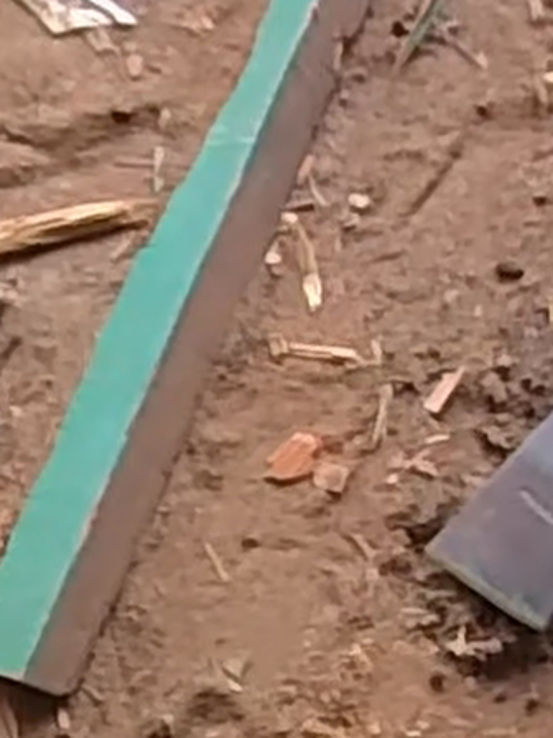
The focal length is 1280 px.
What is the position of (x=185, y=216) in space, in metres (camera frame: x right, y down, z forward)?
(-0.046, -0.075, 0.667)

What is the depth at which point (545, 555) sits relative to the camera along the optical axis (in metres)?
0.580

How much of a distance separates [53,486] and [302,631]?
0.458ft

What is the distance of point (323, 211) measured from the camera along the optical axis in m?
0.685

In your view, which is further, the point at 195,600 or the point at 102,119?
the point at 102,119

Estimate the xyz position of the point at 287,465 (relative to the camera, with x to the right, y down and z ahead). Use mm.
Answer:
(5, 48, 633)

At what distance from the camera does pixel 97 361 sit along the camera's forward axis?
652 mm

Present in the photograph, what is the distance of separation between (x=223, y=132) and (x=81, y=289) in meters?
0.109

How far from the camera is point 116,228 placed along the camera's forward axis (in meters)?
0.685

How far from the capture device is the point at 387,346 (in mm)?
652

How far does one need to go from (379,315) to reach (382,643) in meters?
0.169

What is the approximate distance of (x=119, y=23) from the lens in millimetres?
737

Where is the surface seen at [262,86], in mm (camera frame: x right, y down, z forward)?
(-7, -143, 683)

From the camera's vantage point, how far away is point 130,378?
2.066 feet

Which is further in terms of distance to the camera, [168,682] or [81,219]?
[81,219]

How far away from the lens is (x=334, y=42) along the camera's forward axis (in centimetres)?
71.6

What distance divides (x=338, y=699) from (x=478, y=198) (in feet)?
0.891

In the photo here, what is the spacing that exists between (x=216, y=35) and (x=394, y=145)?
0.393 ft

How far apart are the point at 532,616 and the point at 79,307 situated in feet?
0.919

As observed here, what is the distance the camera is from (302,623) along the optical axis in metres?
0.603

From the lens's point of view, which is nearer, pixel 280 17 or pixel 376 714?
pixel 376 714
